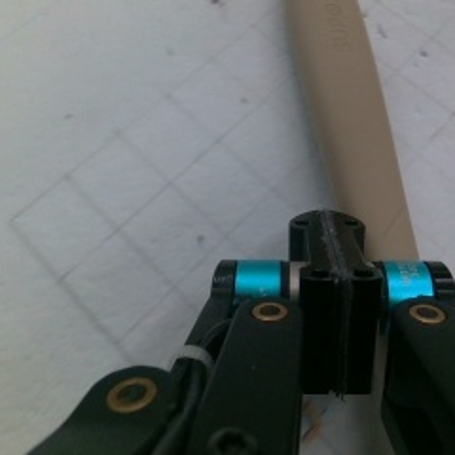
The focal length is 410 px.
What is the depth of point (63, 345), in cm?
10.5
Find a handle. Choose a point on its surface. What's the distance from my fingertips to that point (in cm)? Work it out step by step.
Where the fingertips would meet: at (317, 254), depth ≈ 11.4 cm
Handle: at (355, 122), depth ≈ 9.8 cm
Forward = object depth - fingertip depth = 9.8 - 11.4 = -1.6 cm
Right of the fingertips ≈ 0.8 cm
Down from the fingertips ≈ -3.2 cm
Total distance = √(forward² + right² + down²) = √((-1.6)² + 0.8² + (-3.2)²) = 3.7 cm
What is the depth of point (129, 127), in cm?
12.7
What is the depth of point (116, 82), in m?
0.133
